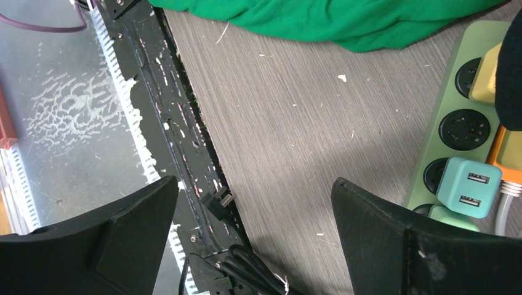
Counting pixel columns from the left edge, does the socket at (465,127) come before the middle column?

no

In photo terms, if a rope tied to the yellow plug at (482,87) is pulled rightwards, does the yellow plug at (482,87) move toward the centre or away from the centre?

away from the centre

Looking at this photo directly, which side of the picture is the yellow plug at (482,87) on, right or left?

right

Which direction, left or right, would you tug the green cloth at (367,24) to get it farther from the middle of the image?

right

